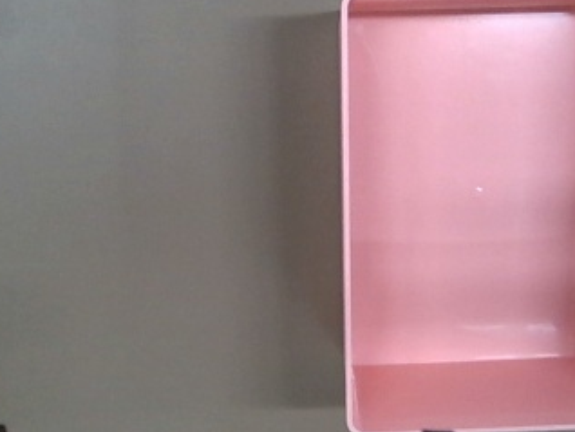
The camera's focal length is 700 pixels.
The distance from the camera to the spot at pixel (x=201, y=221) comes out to 0.58 meters.
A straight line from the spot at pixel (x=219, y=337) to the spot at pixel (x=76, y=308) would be 0.12 meters long.
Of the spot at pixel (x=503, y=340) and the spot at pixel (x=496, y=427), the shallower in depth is the spot at pixel (x=496, y=427).
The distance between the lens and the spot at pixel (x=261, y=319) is 0.60 meters.
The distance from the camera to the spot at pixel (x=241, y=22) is 0.55 meters.
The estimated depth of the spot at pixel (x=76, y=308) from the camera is 0.59 meters.
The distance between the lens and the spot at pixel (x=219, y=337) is 0.61 meters.
